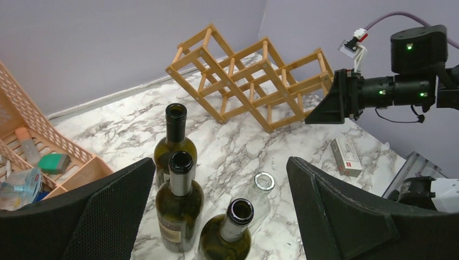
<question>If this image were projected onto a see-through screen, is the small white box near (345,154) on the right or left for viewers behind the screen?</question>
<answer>left</answer>
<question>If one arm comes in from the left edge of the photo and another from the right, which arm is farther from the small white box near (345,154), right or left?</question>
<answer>left</answer>
